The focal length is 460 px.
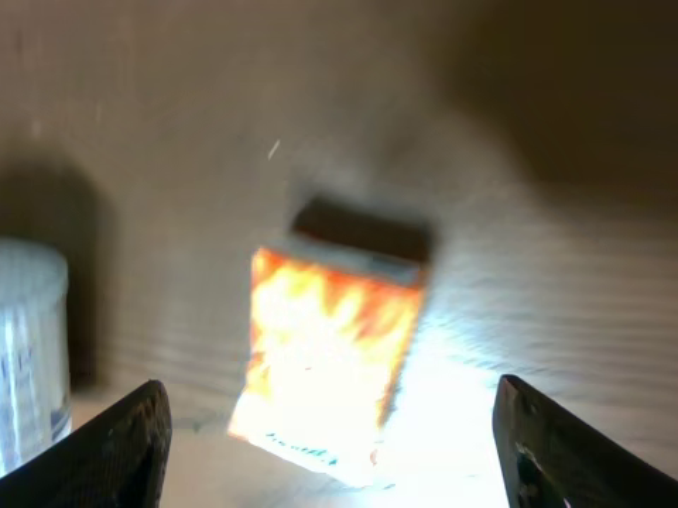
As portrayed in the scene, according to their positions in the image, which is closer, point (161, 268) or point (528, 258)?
point (528, 258)

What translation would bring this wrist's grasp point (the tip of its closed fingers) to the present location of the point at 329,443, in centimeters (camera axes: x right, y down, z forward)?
(0.0, 2.7, 5.2)

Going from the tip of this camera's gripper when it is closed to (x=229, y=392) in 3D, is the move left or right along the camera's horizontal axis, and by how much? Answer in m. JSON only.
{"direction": "left", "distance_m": 0.043}

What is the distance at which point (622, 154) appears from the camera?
0.13 meters

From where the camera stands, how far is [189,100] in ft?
0.54

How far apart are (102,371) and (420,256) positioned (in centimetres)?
16.2

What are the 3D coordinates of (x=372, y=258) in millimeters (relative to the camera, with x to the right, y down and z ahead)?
(11, 2, 153)

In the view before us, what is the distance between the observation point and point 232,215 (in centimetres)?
17.1

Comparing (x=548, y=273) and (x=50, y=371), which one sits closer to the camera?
(x=548, y=273)

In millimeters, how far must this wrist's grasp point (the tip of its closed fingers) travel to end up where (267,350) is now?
52

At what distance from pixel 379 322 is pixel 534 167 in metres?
0.07

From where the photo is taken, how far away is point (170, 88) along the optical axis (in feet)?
0.55

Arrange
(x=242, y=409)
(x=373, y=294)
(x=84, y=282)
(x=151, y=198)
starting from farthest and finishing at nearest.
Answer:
(x=84, y=282), (x=151, y=198), (x=242, y=409), (x=373, y=294)

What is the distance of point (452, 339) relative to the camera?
157 millimetres

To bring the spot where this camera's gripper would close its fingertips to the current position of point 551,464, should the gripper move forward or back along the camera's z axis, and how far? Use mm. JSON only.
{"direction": "back", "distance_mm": 31}

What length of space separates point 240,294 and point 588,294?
0.12 metres

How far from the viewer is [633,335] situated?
139 mm

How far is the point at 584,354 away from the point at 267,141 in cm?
12.5

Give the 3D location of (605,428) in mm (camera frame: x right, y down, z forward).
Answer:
(85, 56, 148)

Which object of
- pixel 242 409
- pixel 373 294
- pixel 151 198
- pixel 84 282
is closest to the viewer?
pixel 373 294

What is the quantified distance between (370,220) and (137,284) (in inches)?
4.22

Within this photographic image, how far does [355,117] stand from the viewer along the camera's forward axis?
0.15 m

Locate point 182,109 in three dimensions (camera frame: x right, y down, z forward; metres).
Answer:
(-0.058, -0.054, 0.167)

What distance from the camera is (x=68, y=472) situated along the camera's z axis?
65 millimetres

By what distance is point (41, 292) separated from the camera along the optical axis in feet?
0.56

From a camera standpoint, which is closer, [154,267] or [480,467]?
[480,467]
